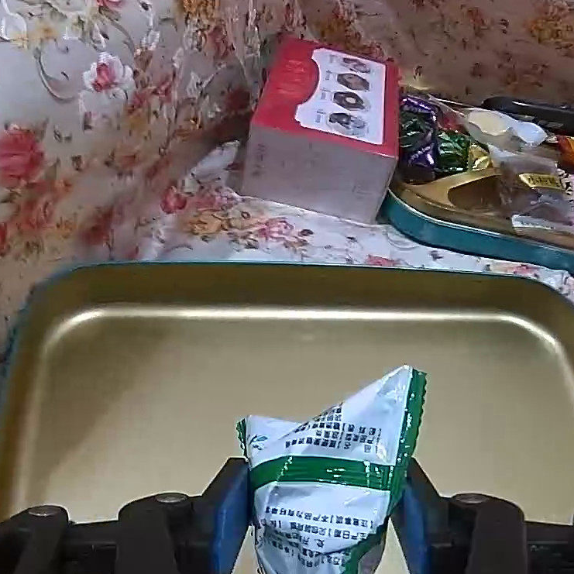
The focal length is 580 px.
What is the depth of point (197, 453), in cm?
26.4
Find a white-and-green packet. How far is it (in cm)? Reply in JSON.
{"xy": [326, 477], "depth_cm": 13.2}
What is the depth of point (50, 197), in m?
0.234
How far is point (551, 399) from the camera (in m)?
0.322
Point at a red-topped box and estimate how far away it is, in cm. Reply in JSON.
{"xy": [321, 145], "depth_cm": 36.3}
